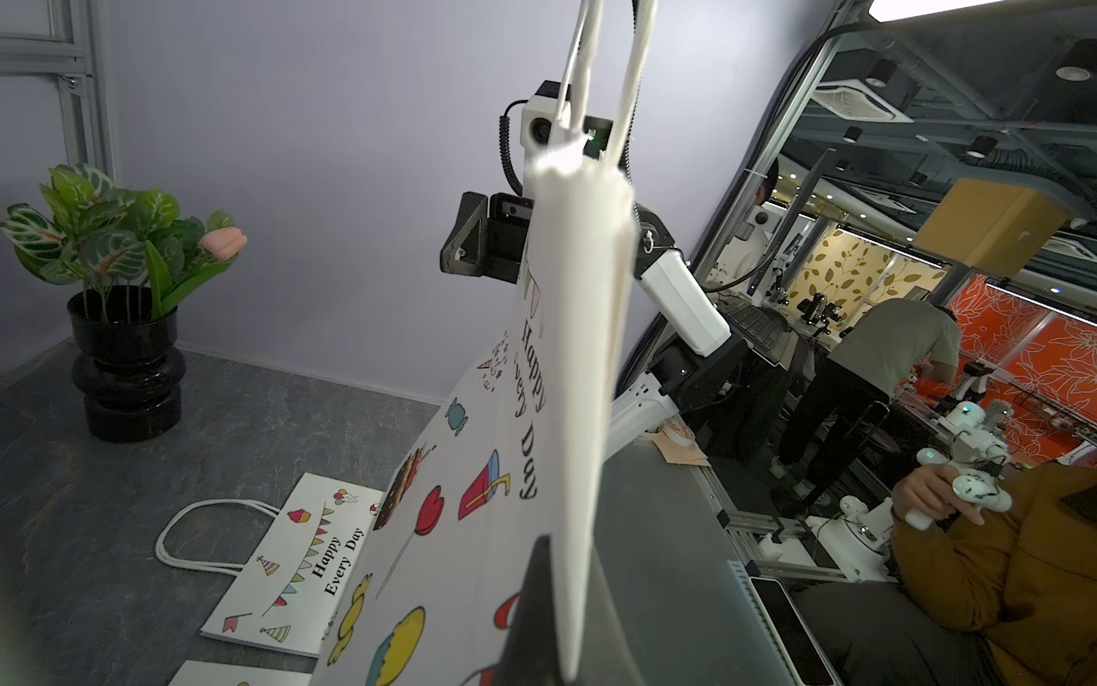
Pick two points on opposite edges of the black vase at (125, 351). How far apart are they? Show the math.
Physical span ≈ 19.5 cm
Edges: (114, 287), (140, 440)
Span in pixels = √((140 − 114)² + (440 − 287)²) = 155 px
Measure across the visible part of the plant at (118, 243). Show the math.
Physical span ≈ 13.0 cm
Edges: (100, 299), (136, 191)
Span in pixels = √((136 − 100)² + (299 − 191)²) = 114 px
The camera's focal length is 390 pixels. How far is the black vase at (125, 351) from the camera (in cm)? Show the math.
Distance from the camera = focal length × physical span ÷ span in pixels = 390 × 19.5 ÷ 155 = 49.1 cm
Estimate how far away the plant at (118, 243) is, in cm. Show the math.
Distance from the camera = focal length × physical span ÷ span in pixels = 390 × 13.0 ÷ 114 = 44.5 cm
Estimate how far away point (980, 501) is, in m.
0.704
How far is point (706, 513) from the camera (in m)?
0.879
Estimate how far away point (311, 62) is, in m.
0.562
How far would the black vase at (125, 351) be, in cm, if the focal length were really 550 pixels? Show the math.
Distance from the camera = focal length × physical span ÷ span in pixels = 550 × 19.5 ÷ 155 = 69.2 cm
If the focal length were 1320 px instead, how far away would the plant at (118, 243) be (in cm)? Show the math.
Distance from the camera = focal length × physical span ÷ span in pixels = 1320 × 13.0 ÷ 114 = 150.5 cm
